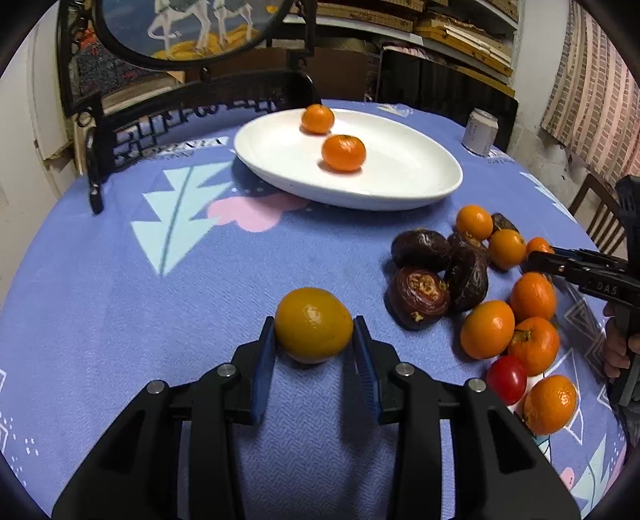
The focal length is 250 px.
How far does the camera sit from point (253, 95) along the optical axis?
0.32m

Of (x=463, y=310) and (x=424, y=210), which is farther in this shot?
(x=424, y=210)

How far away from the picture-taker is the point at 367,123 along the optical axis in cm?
32.7

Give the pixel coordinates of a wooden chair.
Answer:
[600,216]

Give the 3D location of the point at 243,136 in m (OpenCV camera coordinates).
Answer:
(-0.082, -0.139, 0.239)

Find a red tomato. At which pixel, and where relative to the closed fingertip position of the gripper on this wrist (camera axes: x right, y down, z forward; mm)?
[506, 379], offset (107, 32, -34)

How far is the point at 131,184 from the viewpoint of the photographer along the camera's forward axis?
22.3 cm

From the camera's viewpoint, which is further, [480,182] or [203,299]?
[480,182]

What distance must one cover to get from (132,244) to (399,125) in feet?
1.21

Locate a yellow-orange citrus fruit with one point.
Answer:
(314,324)

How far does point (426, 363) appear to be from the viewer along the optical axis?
0.12 m

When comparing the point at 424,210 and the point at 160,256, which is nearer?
the point at 160,256

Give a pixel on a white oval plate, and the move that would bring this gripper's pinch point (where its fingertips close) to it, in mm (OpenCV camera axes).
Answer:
[400, 176], offset (93, -130, 124)

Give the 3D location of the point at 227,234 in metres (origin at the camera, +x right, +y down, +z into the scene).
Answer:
(-0.069, -0.021, 0.181)

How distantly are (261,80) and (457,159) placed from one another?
349 millimetres

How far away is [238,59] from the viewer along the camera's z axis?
749 millimetres

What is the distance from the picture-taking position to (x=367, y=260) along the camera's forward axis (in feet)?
0.57

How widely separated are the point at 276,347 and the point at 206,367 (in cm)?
4.1

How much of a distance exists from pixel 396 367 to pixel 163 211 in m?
0.22

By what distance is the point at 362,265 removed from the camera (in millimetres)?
170

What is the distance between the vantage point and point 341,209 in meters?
0.21
